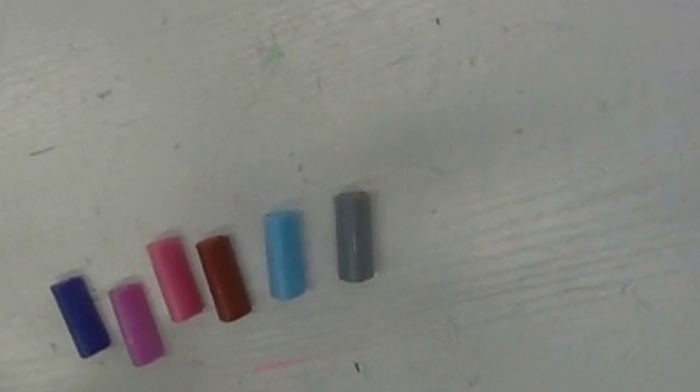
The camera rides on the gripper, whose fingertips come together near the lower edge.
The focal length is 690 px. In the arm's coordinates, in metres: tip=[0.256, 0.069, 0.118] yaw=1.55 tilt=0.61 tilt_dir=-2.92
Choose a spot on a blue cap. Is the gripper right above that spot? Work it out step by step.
Blue cap: pixel (284, 225)
Spot straight below the gripper: (324, 256)
Error right in the picture ≈ -0.013 m
Error up in the picture ≈ 0.013 m
Picture right, in the arm's axes = (cos(yaw), sin(yaw)) = (cos(1.55), sin(1.55)) = (0.021, 1.000)
Picture up, in the arm's axes = (-sin(yaw), cos(yaw)) = (-1.000, 0.021)
Move = error right × picture right + error up × picture up = -0.013 × (0.021, 1.000) + 0.013 × (-1.000, 0.021) = (-0.013, -0.013) m
Target = tip + move = (0.256, 0.069) + (-0.013, -0.013) = (0.243, 0.056) m
Length of the move = √((-0.013)² + (-0.013)²) = 0.018 m
Lined up (within 0.02 m)? 0.018 < 0.02, so yes
